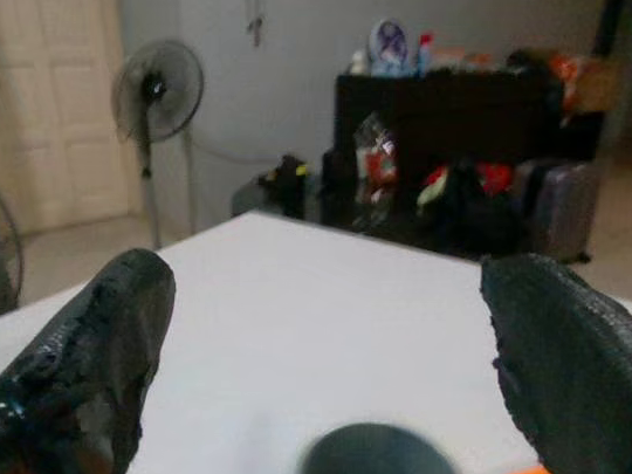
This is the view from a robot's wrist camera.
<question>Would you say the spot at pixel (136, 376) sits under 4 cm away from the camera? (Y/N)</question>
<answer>N.</answer>
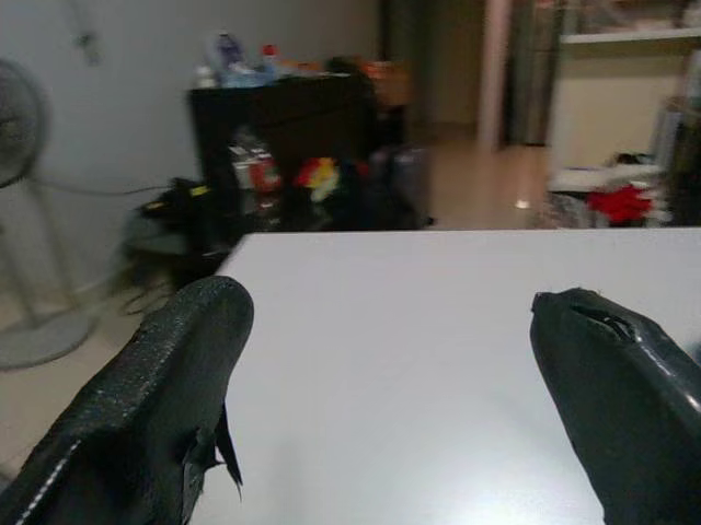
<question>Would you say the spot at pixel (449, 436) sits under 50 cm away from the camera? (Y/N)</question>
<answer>Y.</answer>
